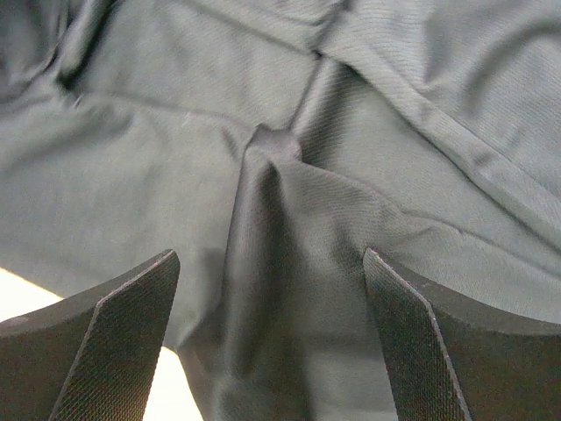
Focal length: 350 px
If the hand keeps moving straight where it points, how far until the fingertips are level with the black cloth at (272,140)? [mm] Moving straight along its axis, the tool tip reaches the level of the black cloth at (272,140) after 38 mm.
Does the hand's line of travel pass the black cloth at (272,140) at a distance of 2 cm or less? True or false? false
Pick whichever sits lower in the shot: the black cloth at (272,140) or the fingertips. In the shot, the fingertips appear lower than the black cloth at (272,140).
